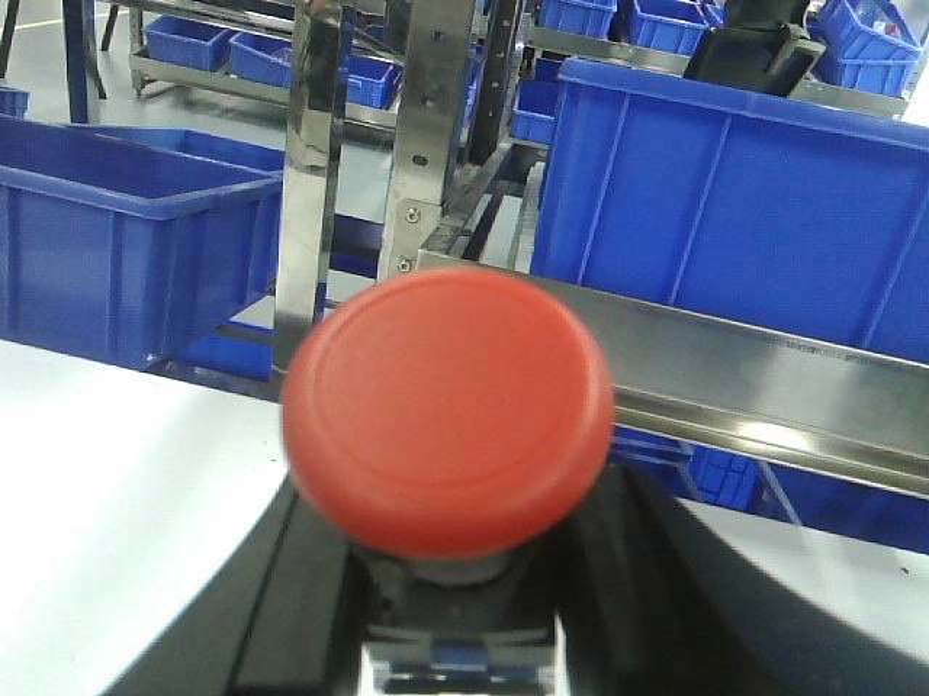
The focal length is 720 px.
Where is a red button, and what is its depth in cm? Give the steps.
Position in the image: (447, 411)
Endpoints: (284, 428), (613, 398)
Size in the image = √((613 − 284)² + (428 − 398)²) = 330 px
True size ≈ 3.6 cm
Depth = focal length × true size ÷ size in the image = 720 × 3.6 ÷ 330 = 7.9 cm
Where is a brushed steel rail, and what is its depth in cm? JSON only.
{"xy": [784, 383], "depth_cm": 50.7}
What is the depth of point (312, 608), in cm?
7.8
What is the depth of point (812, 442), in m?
0.538
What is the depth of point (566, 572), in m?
0.096
